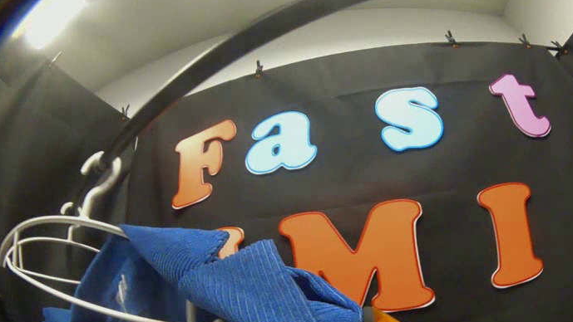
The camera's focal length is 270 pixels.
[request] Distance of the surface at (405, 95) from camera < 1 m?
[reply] Yes
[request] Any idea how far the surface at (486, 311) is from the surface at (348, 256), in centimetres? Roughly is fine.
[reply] 38 cm
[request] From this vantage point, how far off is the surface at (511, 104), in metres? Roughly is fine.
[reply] Looks like 0.61 m.
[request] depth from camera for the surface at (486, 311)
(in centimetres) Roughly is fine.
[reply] Estimated at 38 cm.
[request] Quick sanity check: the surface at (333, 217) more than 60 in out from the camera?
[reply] No
